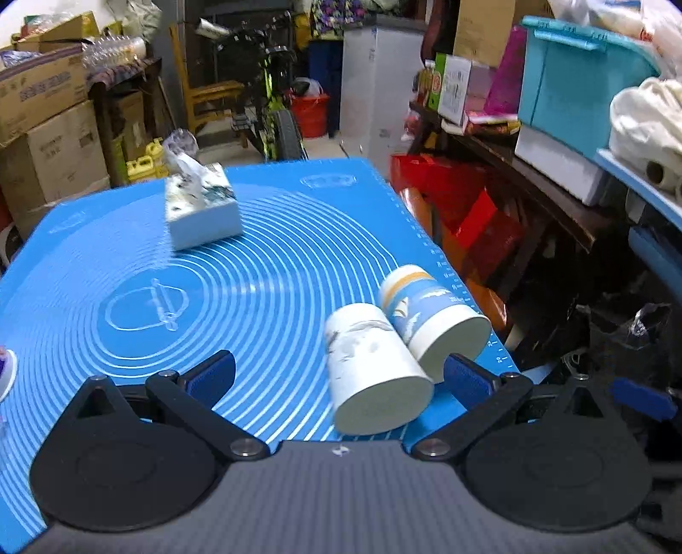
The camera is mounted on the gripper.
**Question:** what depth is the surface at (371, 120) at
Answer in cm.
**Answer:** 127.6 cm.

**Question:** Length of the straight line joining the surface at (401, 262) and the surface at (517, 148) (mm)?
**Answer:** 549 mm.

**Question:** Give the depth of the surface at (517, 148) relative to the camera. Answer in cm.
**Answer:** 63.6 cm.

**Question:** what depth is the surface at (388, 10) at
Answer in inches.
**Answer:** 54.7 in.

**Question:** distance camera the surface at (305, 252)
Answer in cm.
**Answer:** 35.1 cm.

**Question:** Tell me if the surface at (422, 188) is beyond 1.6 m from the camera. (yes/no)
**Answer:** No.

